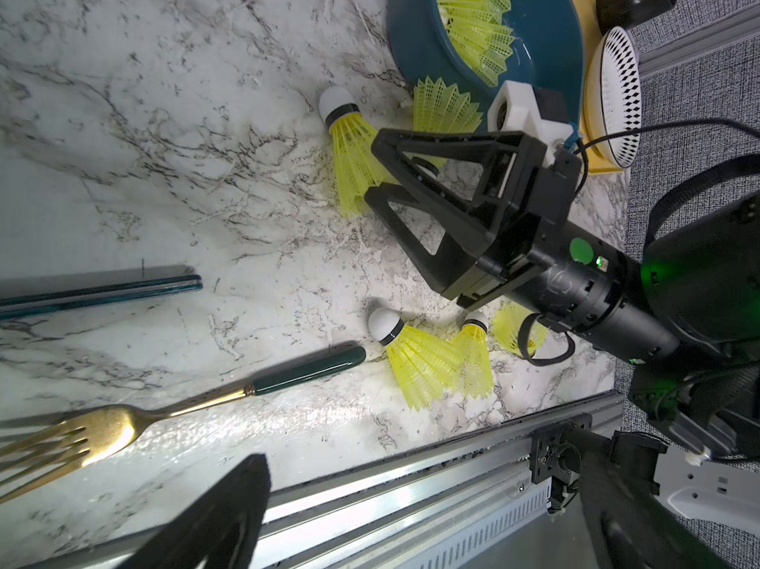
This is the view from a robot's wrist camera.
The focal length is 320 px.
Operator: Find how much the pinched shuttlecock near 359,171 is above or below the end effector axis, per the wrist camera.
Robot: up by 0.057 metres
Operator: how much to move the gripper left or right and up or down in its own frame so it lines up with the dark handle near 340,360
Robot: left by 0.058 metres; down by 0.067 metres
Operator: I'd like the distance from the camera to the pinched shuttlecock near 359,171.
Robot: 0.210 metres
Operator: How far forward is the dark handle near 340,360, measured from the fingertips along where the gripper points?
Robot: 0.129 metres
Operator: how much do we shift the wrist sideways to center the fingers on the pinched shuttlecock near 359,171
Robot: left by 0.038 metres
